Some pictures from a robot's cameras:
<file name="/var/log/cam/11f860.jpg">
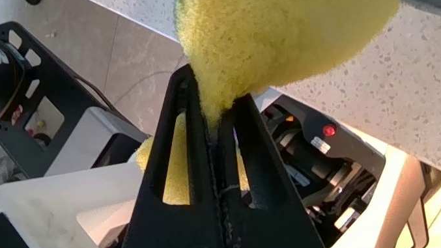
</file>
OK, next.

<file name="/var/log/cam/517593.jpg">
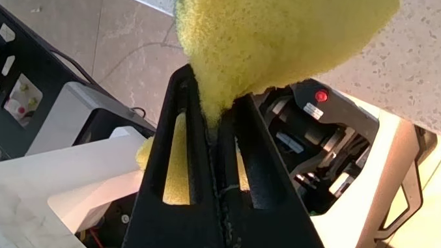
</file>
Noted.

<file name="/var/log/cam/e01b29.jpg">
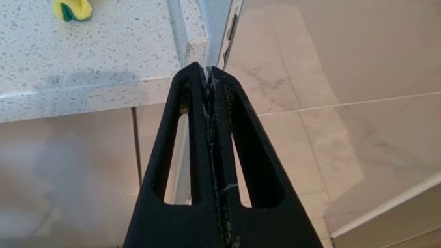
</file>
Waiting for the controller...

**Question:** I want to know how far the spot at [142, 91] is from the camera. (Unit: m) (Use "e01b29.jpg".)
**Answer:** Around 0.308 m.

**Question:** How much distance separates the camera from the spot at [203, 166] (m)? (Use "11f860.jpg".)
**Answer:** Around 0.090 m.

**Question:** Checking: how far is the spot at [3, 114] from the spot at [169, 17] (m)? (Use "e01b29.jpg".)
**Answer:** Around 0.147 m.

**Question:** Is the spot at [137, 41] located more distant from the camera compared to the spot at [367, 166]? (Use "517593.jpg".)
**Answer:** Yes.

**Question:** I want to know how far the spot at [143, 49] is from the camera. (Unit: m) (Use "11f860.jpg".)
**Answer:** Around 1.579 m.

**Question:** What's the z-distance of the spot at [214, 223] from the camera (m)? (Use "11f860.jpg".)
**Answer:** Around 0.079 m.

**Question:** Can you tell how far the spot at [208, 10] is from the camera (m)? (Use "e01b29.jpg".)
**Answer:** Around 0.265 m.

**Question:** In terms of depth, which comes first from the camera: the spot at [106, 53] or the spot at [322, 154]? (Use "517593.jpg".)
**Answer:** The spot at [322, 154].

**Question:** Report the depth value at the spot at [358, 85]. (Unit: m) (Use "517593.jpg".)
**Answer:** Around 0.312 m.

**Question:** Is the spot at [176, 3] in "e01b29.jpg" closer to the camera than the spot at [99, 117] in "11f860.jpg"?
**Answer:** Yes.

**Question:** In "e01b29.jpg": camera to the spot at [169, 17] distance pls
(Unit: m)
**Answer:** Around 0.328 m.

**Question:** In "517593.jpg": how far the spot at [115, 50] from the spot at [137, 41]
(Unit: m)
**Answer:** Around 0.123 m.

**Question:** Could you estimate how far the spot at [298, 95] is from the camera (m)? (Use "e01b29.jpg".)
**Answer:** Around 0.329 m.

